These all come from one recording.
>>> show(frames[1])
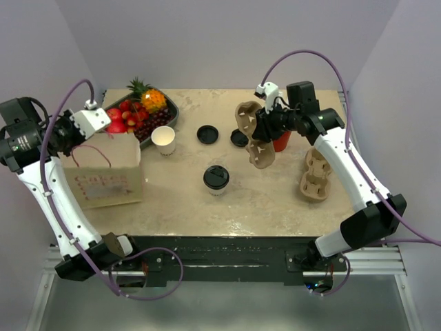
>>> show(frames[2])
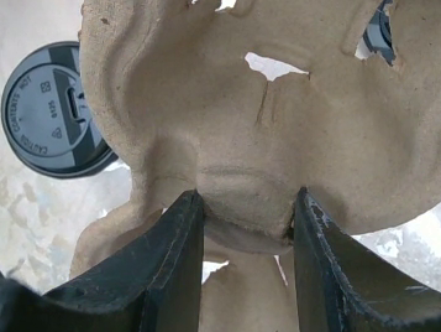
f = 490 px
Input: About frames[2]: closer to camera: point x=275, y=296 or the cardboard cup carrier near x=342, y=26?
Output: the cardboard cup carrier near x=342, y=26
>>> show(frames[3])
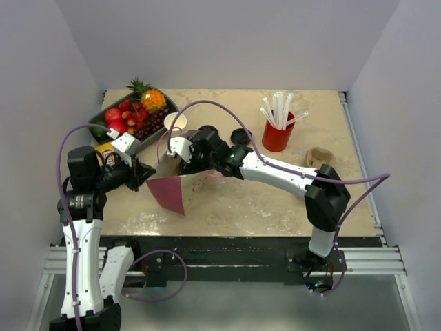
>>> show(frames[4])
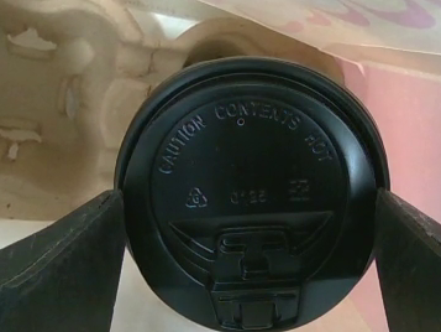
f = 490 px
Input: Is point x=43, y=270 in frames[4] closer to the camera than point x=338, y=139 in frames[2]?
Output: yep
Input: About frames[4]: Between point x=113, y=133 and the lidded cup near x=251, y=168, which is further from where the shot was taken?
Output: point x=113, y=133
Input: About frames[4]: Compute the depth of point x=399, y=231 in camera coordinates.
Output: 11.8 centimeters
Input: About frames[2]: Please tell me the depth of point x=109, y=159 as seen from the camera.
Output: 31.0 centimeters
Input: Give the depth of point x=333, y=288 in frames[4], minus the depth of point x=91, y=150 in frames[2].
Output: -15.8 centimeters
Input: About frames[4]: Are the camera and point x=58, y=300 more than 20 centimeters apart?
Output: nope
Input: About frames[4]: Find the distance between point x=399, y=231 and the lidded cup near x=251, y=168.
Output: 4.7 centimeters
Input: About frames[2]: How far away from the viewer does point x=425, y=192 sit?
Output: 13.0 centimeters
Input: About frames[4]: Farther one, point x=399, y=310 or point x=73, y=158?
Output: point x=73, y=158
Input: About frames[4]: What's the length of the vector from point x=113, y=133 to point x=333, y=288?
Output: 15.4 centimeters
